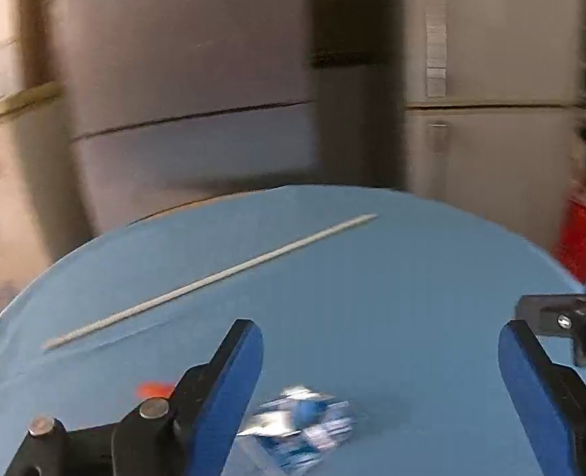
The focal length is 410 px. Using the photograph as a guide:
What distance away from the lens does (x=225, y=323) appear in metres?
0.510

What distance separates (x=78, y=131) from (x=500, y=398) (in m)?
0.953

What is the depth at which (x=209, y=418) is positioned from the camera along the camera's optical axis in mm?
82

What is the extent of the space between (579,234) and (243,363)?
1.284 m

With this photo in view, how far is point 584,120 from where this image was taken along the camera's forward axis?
1.254 m

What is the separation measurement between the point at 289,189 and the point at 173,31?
1.388 ft

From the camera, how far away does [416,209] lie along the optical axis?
72.3 cm

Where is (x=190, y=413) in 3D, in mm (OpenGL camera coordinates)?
(-23, -37, -81)

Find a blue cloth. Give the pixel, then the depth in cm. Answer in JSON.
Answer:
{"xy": [379, 296], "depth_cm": 51.8}

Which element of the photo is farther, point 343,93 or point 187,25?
point 343,93

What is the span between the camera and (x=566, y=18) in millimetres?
784

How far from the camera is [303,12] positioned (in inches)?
29.94

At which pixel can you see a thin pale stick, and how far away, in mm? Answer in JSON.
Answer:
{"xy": [209, 280], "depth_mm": 597}

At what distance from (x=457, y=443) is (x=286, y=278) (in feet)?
1.087

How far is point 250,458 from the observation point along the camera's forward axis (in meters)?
0.336

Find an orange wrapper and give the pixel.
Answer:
(155, 389)

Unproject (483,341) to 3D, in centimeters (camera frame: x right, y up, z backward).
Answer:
(21.0, -12.0, -41.7)

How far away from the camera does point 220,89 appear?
0.831 m

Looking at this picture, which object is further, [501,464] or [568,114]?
[568,114]

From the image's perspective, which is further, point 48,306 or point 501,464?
point 48,306
